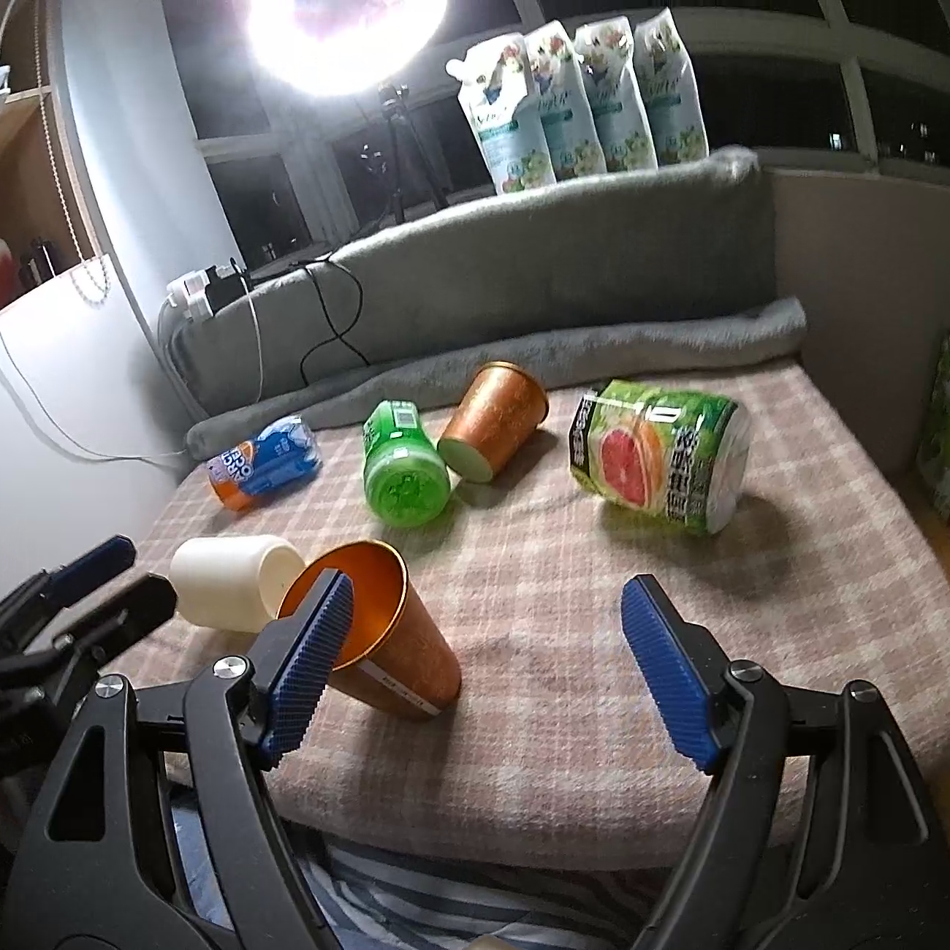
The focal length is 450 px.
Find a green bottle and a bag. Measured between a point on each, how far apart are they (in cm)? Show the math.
Green bottle: pixel (405, 476), depth ≈ 32.1 cm
Bag: pixel (612, 113), depth ≈ 40.0 cm
Offset across the image ≈ 47.1 cm
Depth offset = 40.0 - 32.1 = 7.9 cm
Straight-line distance = √(offset across the image² + depth offset²) = √(47.1² + 7.9²) = 47.8 cm
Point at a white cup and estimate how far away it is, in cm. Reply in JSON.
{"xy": [234, 582], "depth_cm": 24.9}
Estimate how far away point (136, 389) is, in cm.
55.0
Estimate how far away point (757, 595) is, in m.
0.204
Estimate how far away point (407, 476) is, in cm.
32.0
